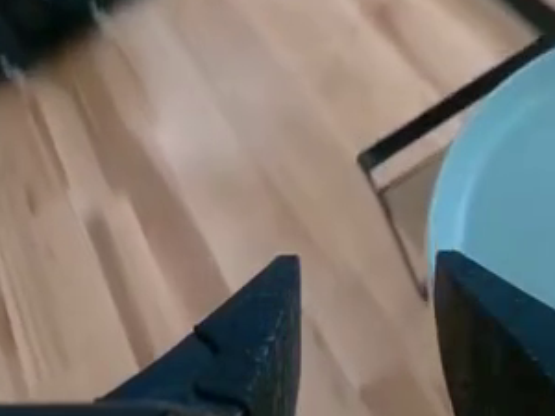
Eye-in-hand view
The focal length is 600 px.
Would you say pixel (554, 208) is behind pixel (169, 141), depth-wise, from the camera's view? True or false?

false

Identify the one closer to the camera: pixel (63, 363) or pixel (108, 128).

pixel (63, 363)

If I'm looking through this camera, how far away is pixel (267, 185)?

49.4 cm

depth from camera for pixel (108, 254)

51.4 cm

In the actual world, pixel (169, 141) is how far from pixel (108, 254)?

11.3 cm

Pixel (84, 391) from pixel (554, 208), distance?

37.2 cm

